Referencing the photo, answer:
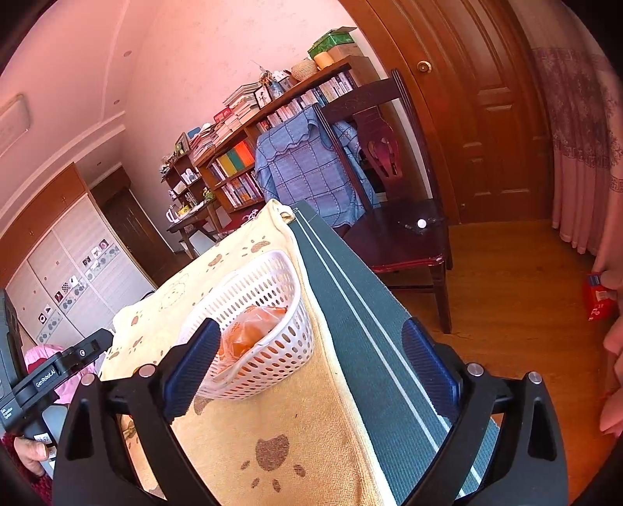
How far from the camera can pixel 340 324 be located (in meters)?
0.258

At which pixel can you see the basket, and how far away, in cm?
(273,350), 17.3 cm

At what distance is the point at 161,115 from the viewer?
201.2 cm

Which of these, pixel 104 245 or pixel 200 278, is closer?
pixel 200 278

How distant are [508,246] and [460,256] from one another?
0.953 ft

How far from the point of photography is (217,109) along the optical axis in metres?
1.599

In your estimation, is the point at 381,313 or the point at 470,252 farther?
the point at 470,252

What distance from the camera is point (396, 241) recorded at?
79.1cm

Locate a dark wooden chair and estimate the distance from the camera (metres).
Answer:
[405,238], 0.775 metres

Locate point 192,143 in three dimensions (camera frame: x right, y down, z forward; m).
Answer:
(-0.975, -0.939, 1.691)

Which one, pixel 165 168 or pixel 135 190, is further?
pixel 135 190

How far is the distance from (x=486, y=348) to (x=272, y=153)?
132.9 cm

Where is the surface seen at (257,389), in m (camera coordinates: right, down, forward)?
(-0.048, 0.125, 0.196)

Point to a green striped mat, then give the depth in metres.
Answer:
(366, 319), 0.247 metres

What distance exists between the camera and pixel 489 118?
0.773 metres

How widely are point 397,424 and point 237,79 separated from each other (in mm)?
1910

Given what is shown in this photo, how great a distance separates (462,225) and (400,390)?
140.7cm

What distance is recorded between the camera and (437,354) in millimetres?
76

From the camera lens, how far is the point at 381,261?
755mm

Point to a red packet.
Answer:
(598,296)

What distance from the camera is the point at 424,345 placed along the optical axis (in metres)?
0.084
